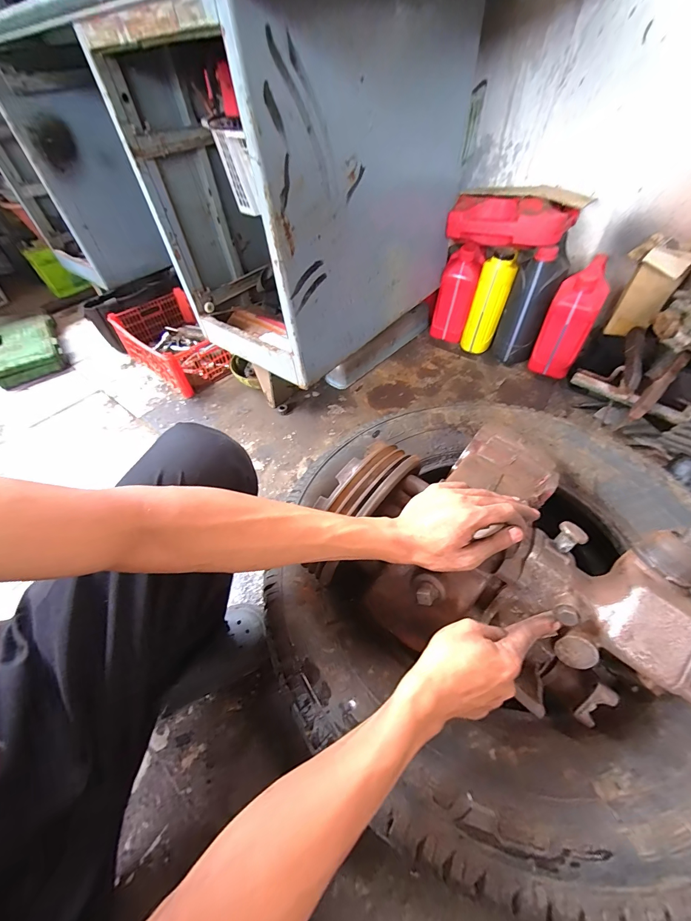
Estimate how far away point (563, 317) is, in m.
0.907
